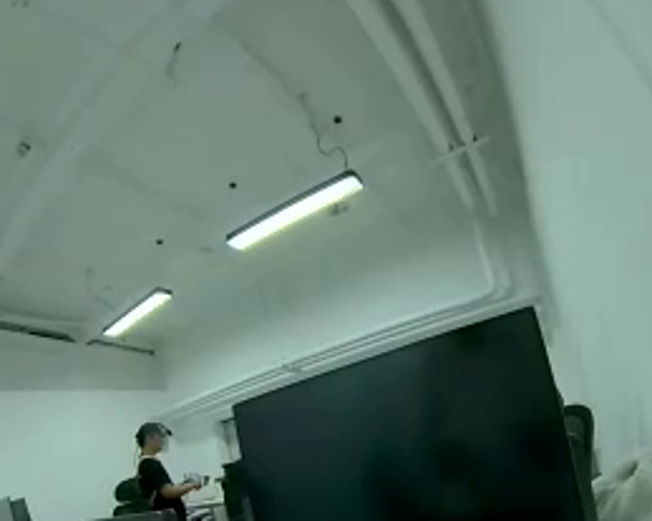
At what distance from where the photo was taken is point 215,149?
307.1 centimetres

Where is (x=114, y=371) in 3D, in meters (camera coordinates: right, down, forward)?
(-2.856, 1.280, 4.790)

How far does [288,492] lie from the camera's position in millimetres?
602

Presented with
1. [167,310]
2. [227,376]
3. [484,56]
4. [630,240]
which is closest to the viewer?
[630,240]

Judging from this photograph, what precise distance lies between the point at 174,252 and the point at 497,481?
4023 mm

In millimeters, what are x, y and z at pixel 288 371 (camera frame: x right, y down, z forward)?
(-406, 1095, 3801)

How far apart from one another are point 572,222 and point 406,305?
6.820 feet

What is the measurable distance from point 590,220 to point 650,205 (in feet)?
1.939

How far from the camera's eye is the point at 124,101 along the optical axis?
254.5 cm

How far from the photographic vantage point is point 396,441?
0.533m

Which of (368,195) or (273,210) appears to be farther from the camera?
(368,195)

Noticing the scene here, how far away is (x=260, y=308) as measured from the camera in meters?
4.272

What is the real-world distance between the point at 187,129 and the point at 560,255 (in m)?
2.599

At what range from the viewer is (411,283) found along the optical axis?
342.0cm

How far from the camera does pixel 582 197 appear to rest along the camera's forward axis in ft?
3.628

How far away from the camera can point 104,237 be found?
3625 mm

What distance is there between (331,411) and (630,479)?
21.95 inches

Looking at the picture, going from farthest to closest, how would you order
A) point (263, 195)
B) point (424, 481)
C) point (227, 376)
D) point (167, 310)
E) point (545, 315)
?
point (167, 310) > point (227, 376) > point (263, 195) > point (545, 315) > point (424, 481)

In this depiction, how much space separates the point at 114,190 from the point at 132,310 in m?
1.146

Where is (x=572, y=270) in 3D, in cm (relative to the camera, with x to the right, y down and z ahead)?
(119.5, -2.1, 167.8)

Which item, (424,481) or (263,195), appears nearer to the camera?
(424,481)

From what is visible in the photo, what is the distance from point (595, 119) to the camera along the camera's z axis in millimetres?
740

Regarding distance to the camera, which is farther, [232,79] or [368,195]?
[368,195]
